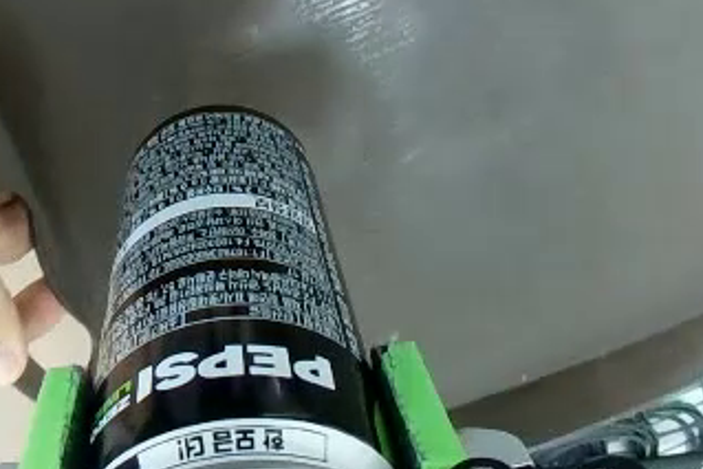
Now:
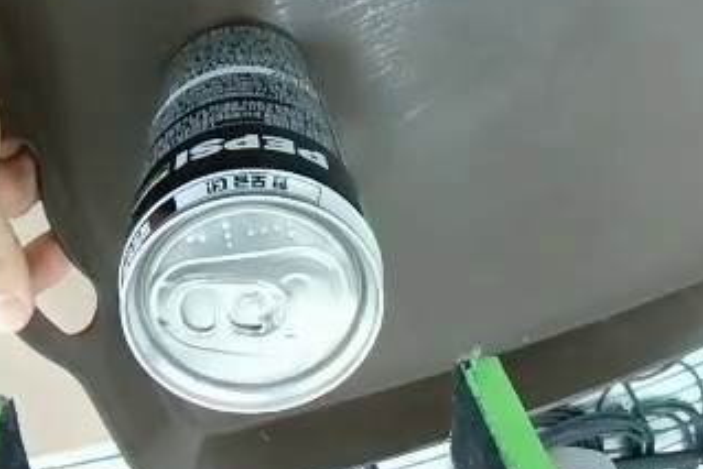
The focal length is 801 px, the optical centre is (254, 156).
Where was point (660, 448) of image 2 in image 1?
[663, 450]
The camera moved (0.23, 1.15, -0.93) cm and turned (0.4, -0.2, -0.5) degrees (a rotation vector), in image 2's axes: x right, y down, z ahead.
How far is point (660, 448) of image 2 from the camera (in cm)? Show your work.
In image 1: (663, 450)
Lens distortion: too large to triangulate
Depth ≈ 81.8 cm
